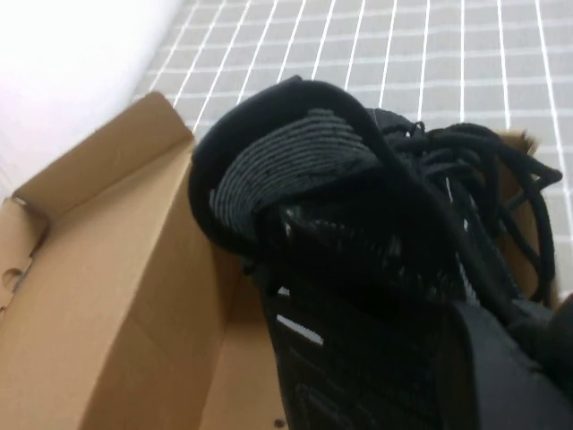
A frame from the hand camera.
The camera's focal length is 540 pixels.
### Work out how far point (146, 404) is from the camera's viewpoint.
12.3 in

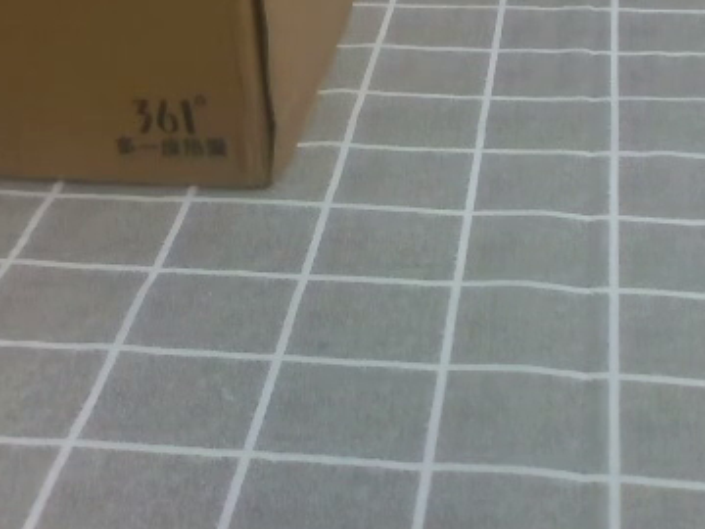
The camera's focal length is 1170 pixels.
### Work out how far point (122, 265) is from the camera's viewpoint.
15.1 in

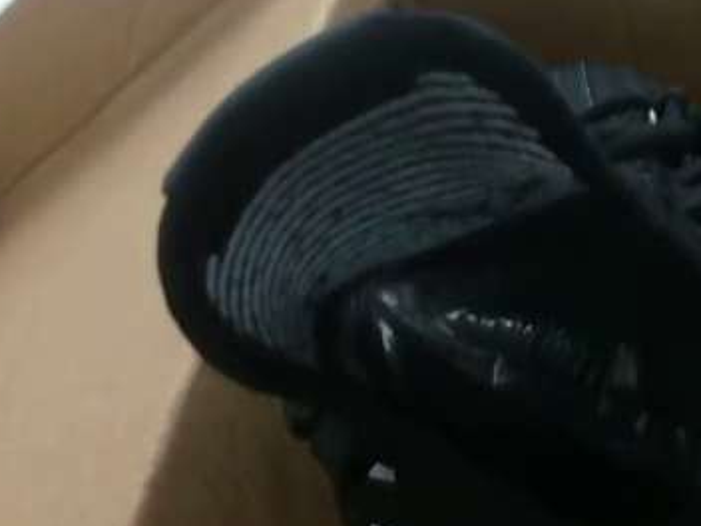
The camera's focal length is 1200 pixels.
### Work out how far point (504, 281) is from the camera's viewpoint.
6.0 in

